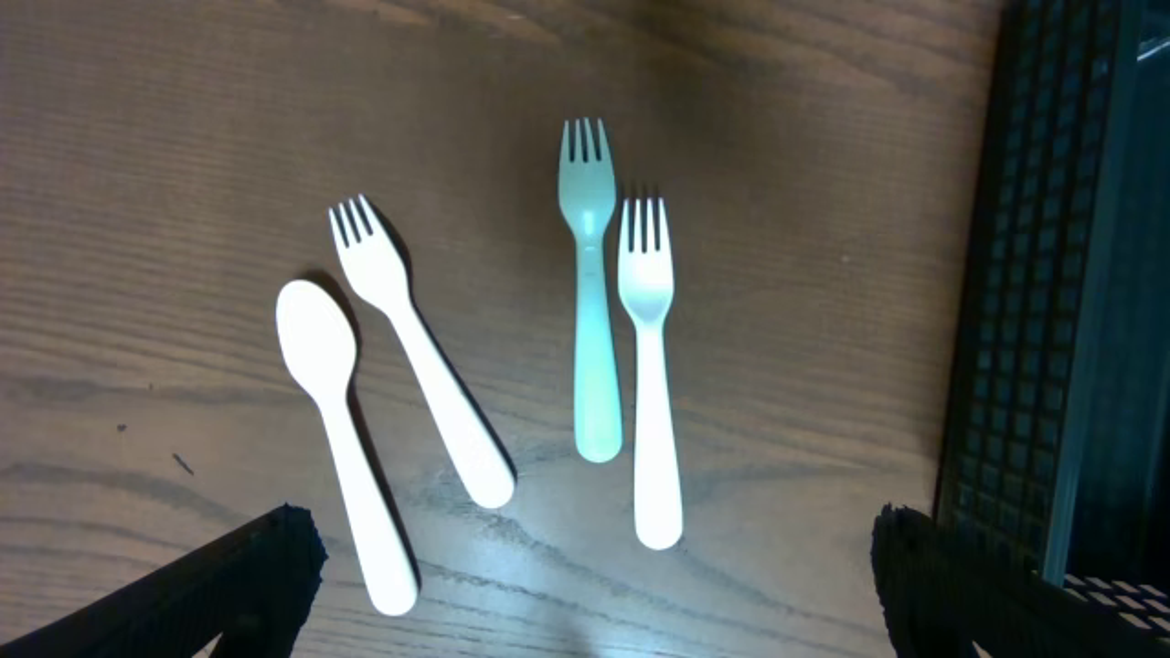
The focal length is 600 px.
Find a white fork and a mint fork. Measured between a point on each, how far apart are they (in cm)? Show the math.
White fork: at (651, 382), depth ~ 27.8 cm
Mint fork: at (585, 313), depth ~ 27.9 cm
Difference across the image ~ 4.5 cm
Depth difference = 27.9 - 27.8 = 0.1 cm
Total distance = sqrt(difference across the image**2 + depth difference**2) = sqrt(4.5**2 + 0.1**2) = 4.5 cm
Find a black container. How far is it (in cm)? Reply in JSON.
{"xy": [1059, 275], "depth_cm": 21.9}
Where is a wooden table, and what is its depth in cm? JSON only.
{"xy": [165, 148], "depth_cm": 27.8}
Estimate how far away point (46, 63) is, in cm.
27.7
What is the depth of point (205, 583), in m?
0.07
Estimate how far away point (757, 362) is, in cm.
28.2
